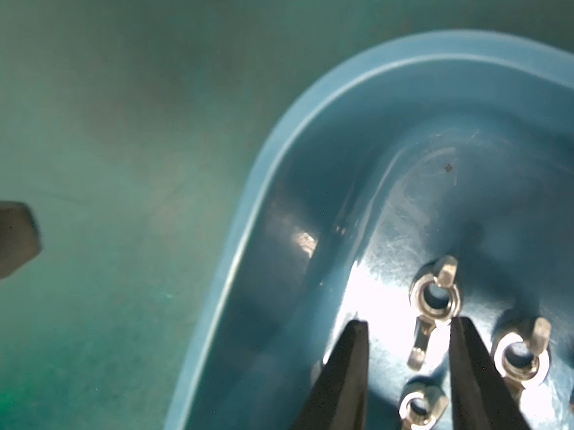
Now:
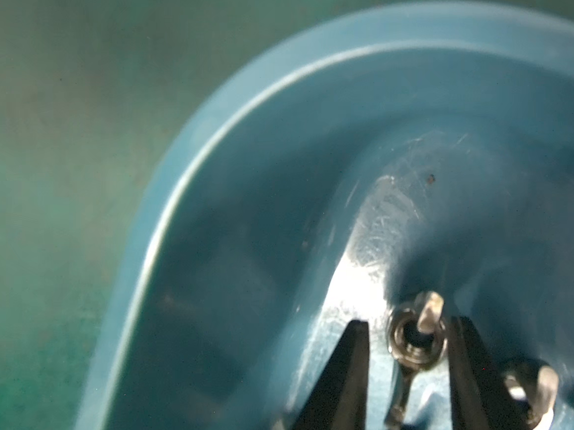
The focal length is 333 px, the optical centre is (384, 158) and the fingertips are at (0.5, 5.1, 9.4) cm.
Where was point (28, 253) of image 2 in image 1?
[108, 229]
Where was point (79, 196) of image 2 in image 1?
[153, 182]
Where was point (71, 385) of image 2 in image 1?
[139, 341]
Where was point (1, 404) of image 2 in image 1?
[77, 358]
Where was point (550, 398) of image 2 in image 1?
[544, 343]
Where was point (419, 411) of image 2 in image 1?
[436, 366]
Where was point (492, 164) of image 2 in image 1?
[501, 155]
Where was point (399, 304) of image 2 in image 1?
[420, 269]
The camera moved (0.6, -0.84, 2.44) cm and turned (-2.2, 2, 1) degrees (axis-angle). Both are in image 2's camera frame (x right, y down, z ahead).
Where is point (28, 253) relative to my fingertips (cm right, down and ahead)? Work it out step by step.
In image 1: (108, 229)
Lens distortion: small
With the camera's turn undone = (108, 229) rotated by (2.2, -2, -1) degrees = (91, 223)
Shift in x = 91 − 28 = 63 px
Pixels from centre = 91 − 384 = -293 px
Depth = (focal length × move right − pixels from centre × move ahead) / shift = (333 × 0.6 − (-293) × 2.44) / 63 = (199.8 − (-714.92)) / 63 = 914.72 / 63 = 14.5 cm
Right of the camera ≈ -15.6 cm
Down from the camera ≈ 3.9 cm
Offset = (right, down, depth) − fingertips = (-15.6, 3.9, 14.5) − (0.5, 5.1, 9.4) = (-16.1, -1.2, 5.1) cm
Between the fingers? no
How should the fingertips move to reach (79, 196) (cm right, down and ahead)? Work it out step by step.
In image 1: (153, 182)
Lens distortion: small
With the camera's turn undone = (153, 182) rotated by (2.2, -2, -1) degrees = (136, 174)
Shift in x = 136 − 79 = 57 px
Pixels from centre = 136 − 384 = -248 px
Depth = (focal length × move right − pixels from centre × move ahead) / shift = (333 × 0.6 − (-248) × 2.44) / 57 = (199.8 − (-605.12)) / 57 = 804.92 / 57 = 14.1 cm
Right of the camera = (x − centre x) × depth / focal length = (79 − 384) × 14.1 / 333 = -12.9 cm
Down from the camera = (y − centre y) × depth / focal length = (196 − 158) × 14.1 / 333 = 1.6 cm
Offset = (right, down, depth) − fingertips = (-12.9, 1.6, 14.1) − (0.5, 5.1, 9.4) = (-13.4, -3.5, 4.7) cm
Between the fingers? no
